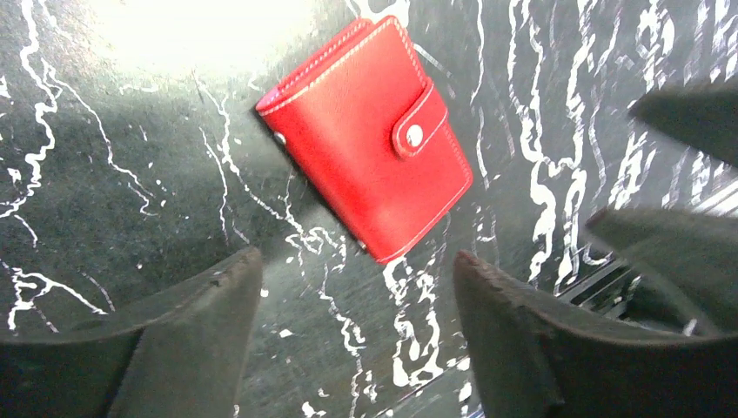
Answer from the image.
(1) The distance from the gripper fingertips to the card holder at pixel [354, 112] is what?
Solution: 6.6 centimetres
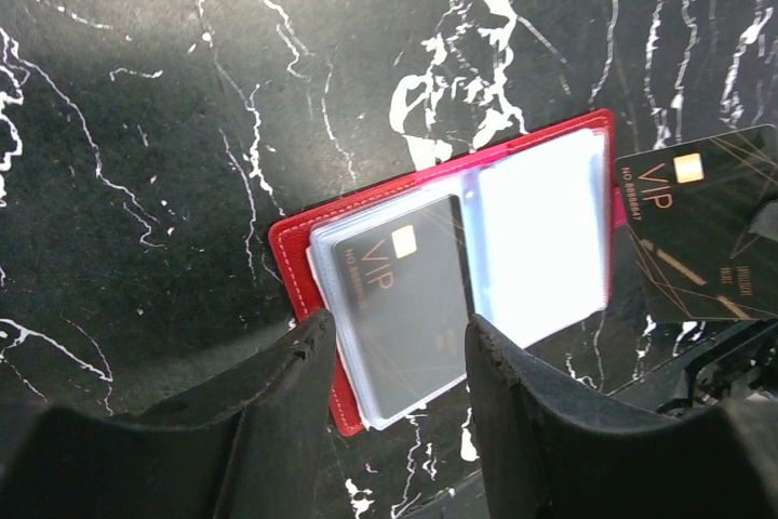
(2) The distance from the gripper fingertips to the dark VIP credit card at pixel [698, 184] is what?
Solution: 13.0 centimetres
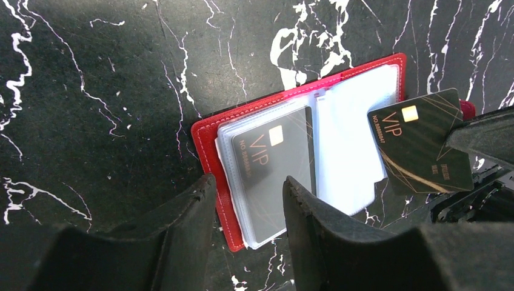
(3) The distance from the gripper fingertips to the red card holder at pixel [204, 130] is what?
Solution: 3.7 centimetres
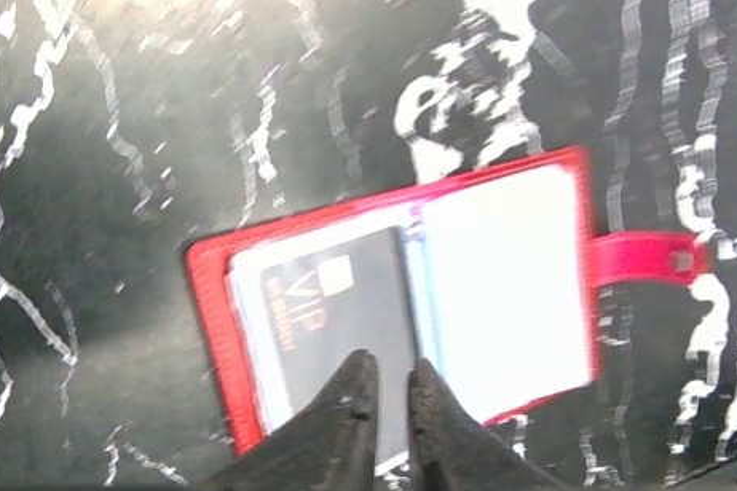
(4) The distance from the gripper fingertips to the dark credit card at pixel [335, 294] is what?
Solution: 8.3 centimetres
